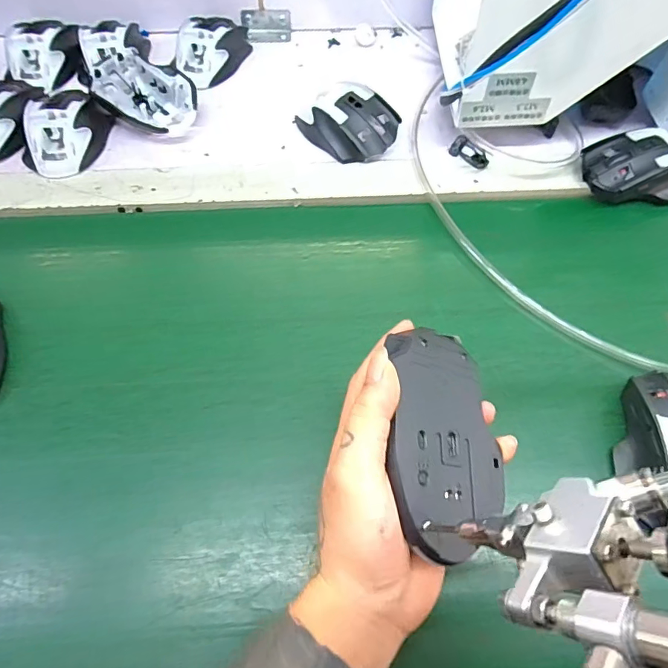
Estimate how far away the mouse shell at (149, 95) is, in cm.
47.4
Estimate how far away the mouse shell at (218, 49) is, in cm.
52.7
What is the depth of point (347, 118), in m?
0.440
